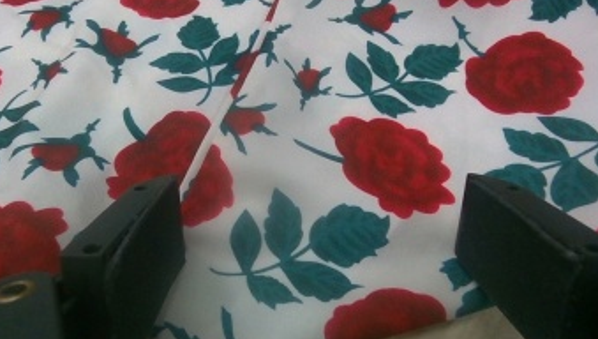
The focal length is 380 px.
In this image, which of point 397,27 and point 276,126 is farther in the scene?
point 397,27

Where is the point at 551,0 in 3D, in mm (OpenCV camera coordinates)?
(98, -66, 153)

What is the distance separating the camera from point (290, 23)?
14.7 cm

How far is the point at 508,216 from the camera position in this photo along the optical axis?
7.5 cm

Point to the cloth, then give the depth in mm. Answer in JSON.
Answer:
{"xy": [367, 94], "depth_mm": 130}

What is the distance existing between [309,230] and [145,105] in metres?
0.07

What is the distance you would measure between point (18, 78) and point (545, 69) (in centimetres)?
18.4

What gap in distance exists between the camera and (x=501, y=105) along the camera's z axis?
128 millimetres

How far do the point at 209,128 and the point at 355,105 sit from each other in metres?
0.05

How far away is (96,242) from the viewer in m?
0.06

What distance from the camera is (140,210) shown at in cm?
7.2

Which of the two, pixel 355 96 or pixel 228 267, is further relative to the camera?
pixel 355 96

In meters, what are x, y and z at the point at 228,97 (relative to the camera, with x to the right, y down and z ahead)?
(-0.024, -0.024, 0.128)

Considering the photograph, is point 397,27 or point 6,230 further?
point 397,27

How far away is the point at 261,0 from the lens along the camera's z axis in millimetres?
155

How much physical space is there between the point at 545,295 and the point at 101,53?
149mm

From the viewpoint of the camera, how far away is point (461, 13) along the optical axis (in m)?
0.15

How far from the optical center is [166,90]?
0.425ft
